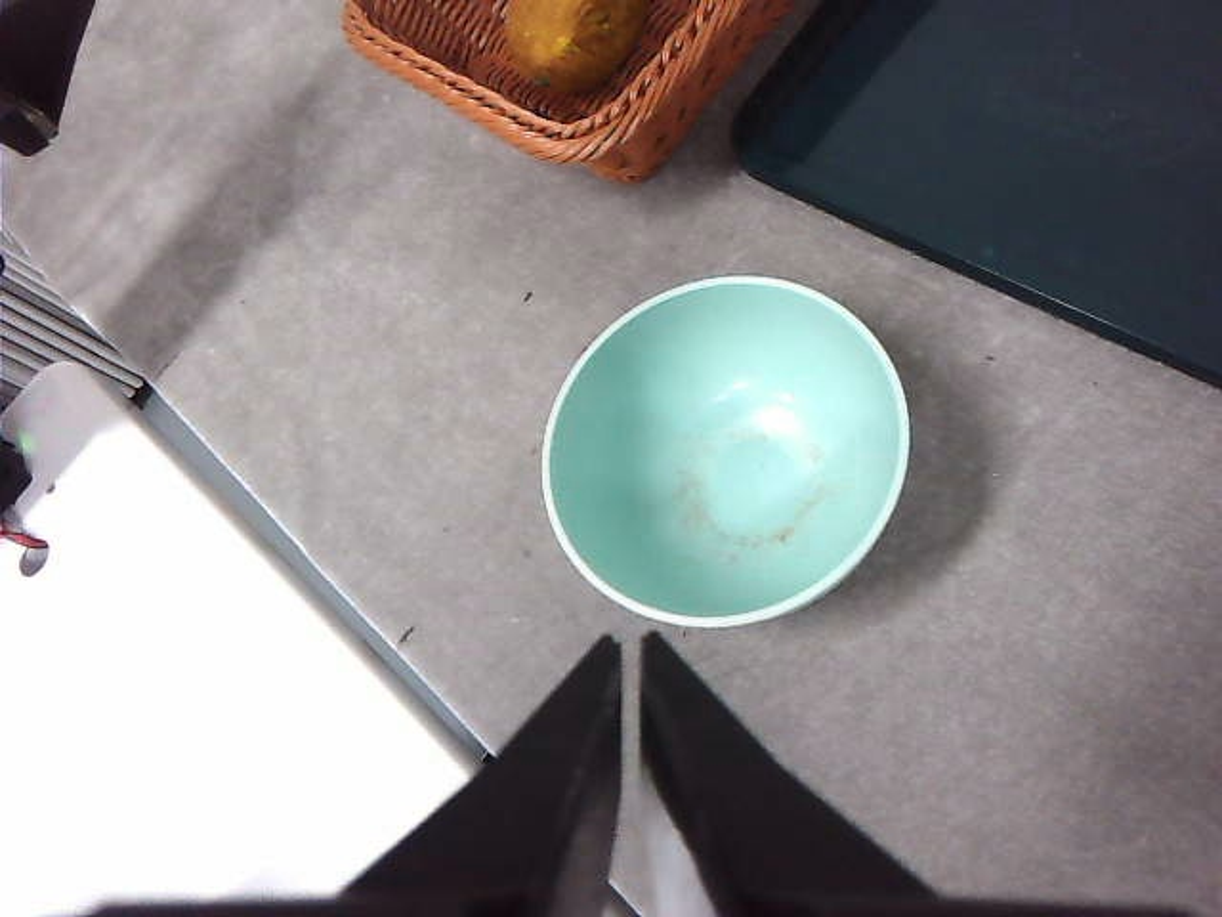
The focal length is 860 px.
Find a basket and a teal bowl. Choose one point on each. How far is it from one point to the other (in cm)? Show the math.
Basket: at (621, 128), depth ≈ 33.2 cm
Teal bowl: at (728, 438), depth ≈ 33.2 cm
Offset in the image plane ≈ 12.6 cm
Depth offset = 33.2 − 33.2 = 0.0 cm
Total distance = √(offset in the image plane² + depth offset²) = √(12.6² + 0.0²) = 12.6 cm
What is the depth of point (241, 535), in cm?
40.2
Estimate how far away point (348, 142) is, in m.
0.474
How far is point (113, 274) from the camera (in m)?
0.505
